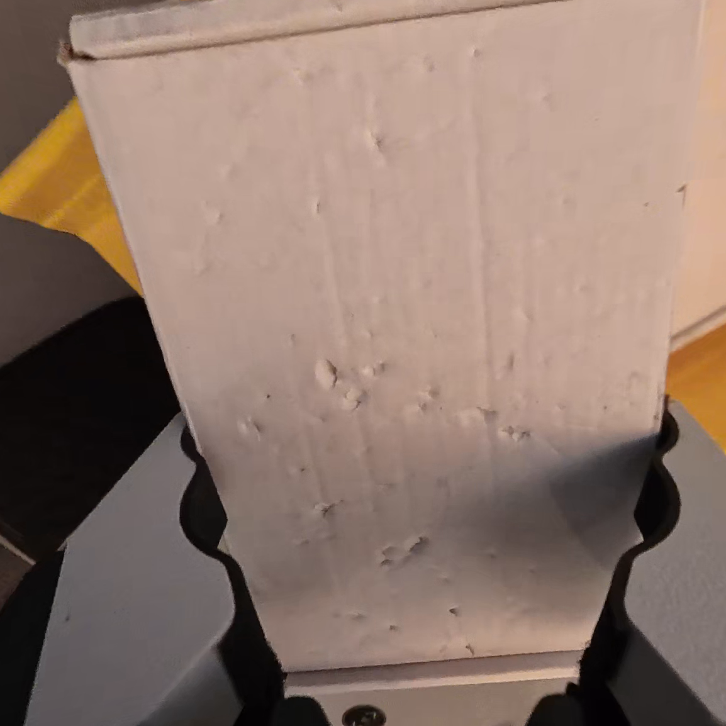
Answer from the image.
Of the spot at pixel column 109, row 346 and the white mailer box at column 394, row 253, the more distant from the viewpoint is the spot at pixel column 109, row 346.
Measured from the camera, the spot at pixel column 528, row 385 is 10.3 cm away.
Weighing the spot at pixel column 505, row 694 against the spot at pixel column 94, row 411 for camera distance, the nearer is the spot at pixel column 94, row 411.
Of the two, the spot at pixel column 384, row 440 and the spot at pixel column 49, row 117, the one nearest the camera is the spot at pixel column 384, row 440.
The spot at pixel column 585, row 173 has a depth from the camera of 9.0 cm.
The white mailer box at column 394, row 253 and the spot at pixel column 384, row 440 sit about 3.9 cm from each other.
